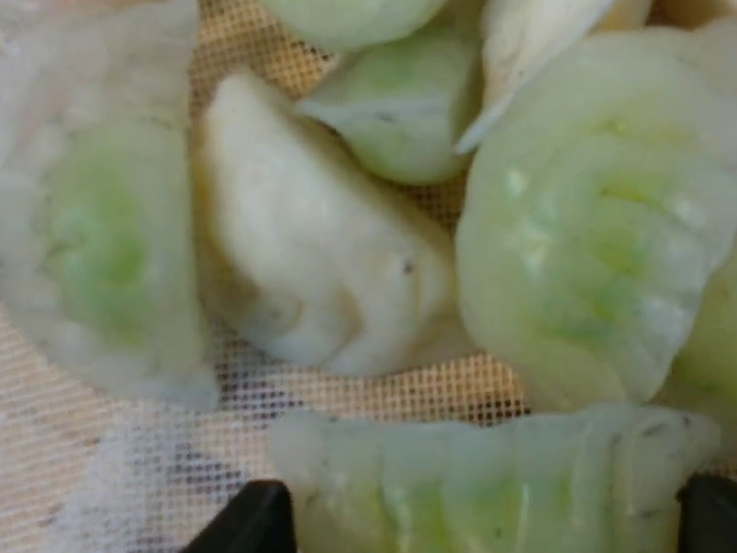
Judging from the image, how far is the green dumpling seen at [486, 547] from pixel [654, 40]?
Straight line: 6.6 cm.
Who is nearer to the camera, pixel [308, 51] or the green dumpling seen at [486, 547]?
That would be the green dumpling seen at [486, 547].
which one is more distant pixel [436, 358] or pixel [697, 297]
I'd go with pixel [436, 358].
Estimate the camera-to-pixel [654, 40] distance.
I'd estimate 11.5 cm.
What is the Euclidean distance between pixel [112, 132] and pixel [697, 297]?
They're about 7.9 cm apart.
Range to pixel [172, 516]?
14.1 cm.
